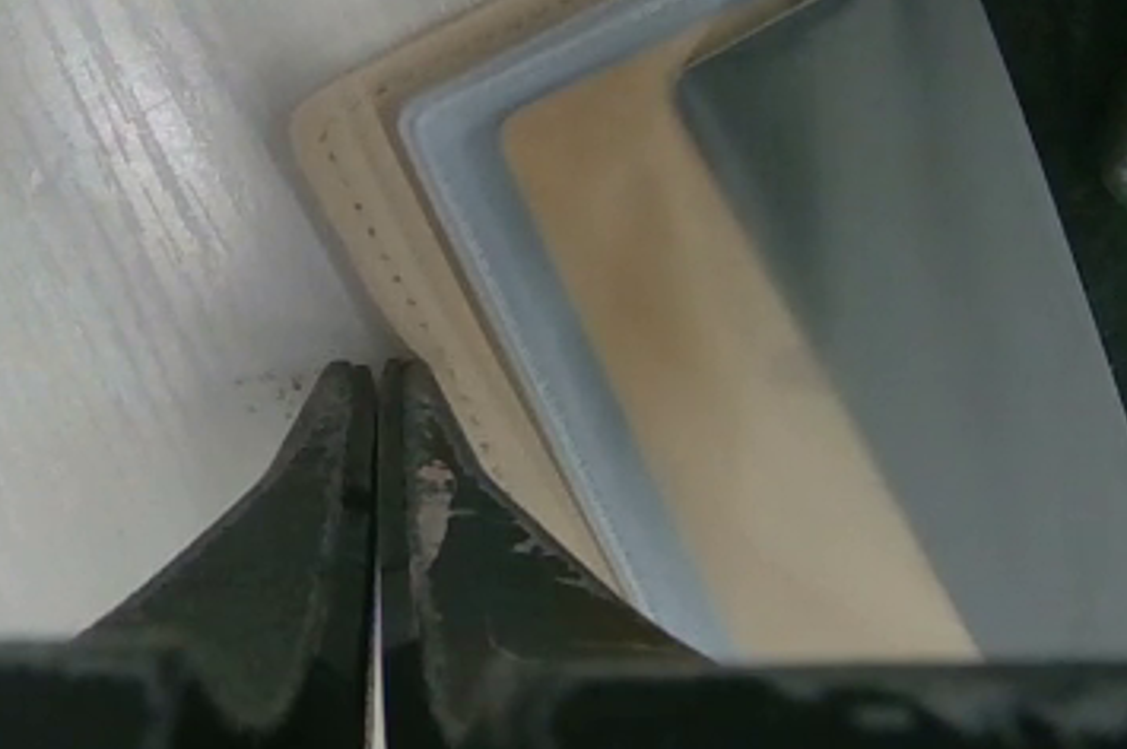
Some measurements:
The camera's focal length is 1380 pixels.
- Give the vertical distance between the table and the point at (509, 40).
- About 0.0 centimeters
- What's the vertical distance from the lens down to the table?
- About 14.3 centimeters
